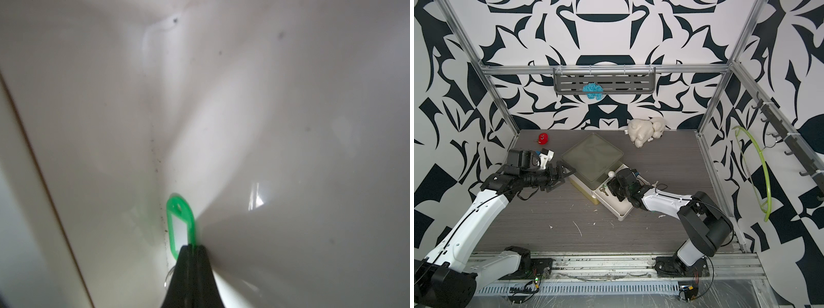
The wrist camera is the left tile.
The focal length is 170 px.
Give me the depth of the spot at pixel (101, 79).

6.4 centimeters

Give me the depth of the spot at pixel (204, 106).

6.6 centimeters

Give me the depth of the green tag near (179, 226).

10.5 centimeters

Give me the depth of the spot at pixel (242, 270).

8.2 centimeters

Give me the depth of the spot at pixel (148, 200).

10.4 centimeters

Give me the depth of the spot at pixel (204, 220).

8.9 centimeters

